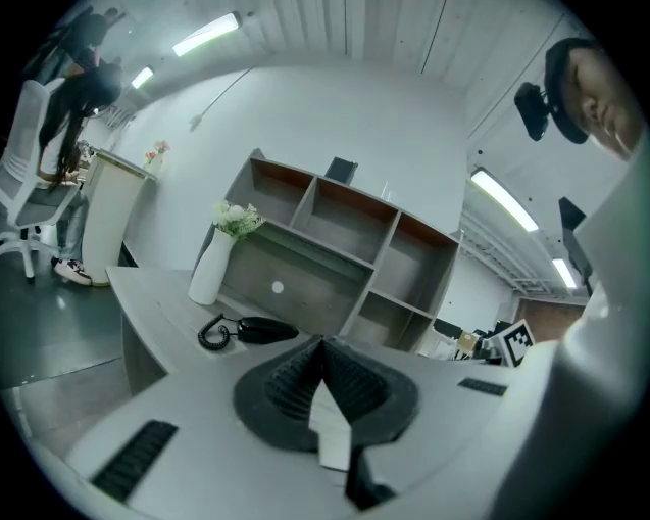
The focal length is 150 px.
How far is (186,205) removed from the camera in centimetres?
68.8

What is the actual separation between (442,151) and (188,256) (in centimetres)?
147.8

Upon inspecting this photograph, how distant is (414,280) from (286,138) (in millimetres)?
925

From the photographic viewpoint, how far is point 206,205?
0.68 meters

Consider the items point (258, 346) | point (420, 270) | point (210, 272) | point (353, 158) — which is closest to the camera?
point (258, 346)

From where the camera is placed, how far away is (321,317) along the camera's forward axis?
1.944 feet

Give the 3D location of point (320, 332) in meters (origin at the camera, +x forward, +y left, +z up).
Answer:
(0.584, 0.016, -0.291)

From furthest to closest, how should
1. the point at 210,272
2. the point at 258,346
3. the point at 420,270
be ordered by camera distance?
1. the point at 420,270
2. the point at 210,272
3. the point at 258,346

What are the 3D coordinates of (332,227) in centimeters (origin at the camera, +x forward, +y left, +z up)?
(61.9, -2.9, 13.3)

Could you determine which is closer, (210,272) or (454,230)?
(210,272)

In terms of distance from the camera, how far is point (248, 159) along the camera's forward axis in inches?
20.84

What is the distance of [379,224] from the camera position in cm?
60.1

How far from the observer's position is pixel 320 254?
594 millimetres

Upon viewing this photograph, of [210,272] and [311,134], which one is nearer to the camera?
[210,272]

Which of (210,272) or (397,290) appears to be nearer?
(210,272)

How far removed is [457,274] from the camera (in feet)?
9.35

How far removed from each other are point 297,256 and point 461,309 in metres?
4.04

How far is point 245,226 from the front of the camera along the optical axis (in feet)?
1.42

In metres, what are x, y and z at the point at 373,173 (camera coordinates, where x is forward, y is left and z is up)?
(0.627, -0.222, 0.393)

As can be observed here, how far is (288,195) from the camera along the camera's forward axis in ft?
2.09

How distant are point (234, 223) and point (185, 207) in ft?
2.11

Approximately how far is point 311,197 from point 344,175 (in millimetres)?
147

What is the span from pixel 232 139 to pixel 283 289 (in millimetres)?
944
